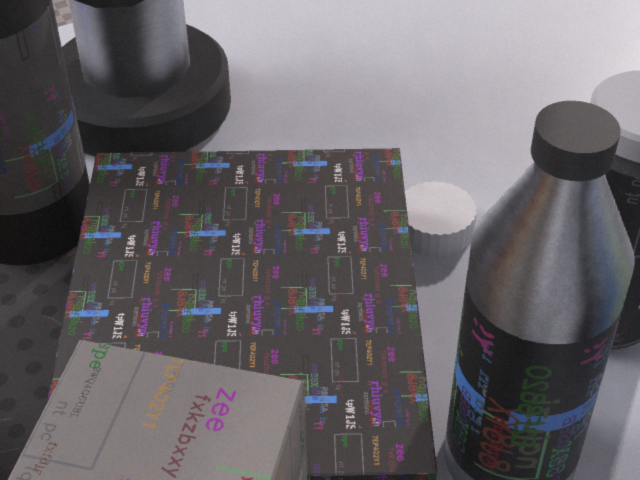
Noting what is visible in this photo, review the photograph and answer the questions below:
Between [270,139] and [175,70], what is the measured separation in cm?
7.5

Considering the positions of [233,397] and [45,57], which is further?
[45,57]

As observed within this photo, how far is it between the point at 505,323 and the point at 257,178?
19.9 centimetres

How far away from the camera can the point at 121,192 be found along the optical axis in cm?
56.8

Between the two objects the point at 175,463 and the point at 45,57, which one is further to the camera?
the point at 45,57

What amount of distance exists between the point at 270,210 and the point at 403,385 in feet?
0.426

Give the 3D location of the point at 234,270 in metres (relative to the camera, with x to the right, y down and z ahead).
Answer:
(-0.042, 0.015, 0.526)

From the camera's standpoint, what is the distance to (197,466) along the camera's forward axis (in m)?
0.296

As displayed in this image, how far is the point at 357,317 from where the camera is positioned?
1.654ft

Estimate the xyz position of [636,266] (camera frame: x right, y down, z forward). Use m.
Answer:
(0.153, 0.013, 0.521)

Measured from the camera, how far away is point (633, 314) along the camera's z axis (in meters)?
0.547

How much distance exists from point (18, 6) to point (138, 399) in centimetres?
27.2

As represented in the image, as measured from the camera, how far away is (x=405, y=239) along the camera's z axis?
541mm

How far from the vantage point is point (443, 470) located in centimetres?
52.0

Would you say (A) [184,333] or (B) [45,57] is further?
(B) [45,57]

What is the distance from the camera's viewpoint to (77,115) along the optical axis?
26.18 inches

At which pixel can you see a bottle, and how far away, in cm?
(540,306), 40.4 cm

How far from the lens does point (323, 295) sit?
514mm
